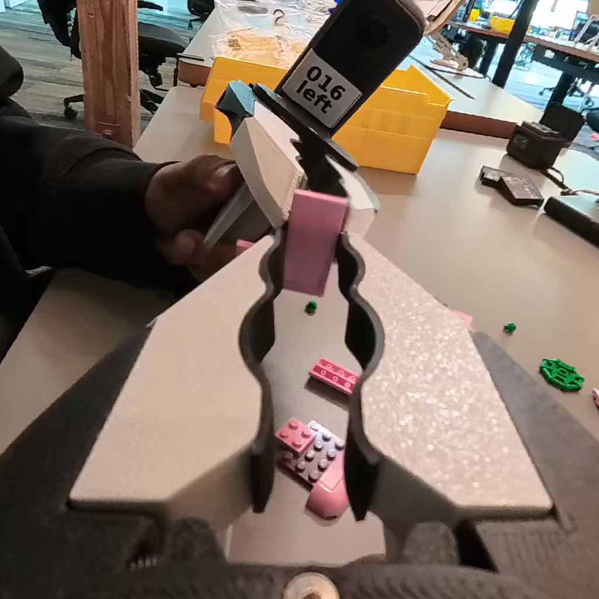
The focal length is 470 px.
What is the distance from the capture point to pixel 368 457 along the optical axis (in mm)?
72

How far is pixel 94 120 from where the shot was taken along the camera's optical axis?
1.906 m

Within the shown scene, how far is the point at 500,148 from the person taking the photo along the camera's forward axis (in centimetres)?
78.9

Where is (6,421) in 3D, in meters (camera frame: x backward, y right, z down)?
(-0.234, -0.140, 0.057)

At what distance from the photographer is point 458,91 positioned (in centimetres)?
100.5

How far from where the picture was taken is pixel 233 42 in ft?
2.057

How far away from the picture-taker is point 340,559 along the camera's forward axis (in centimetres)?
20.8

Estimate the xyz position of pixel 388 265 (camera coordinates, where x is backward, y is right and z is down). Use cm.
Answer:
(-11.5, 2.2, -0.9)

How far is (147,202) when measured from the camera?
0.282 m

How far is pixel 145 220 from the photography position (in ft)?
0.955

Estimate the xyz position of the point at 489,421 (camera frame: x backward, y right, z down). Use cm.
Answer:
(-7.5, 3.0, 1.9)

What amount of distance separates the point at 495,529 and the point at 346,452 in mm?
26

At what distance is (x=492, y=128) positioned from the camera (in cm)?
85.9

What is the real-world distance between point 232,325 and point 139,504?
38 mm
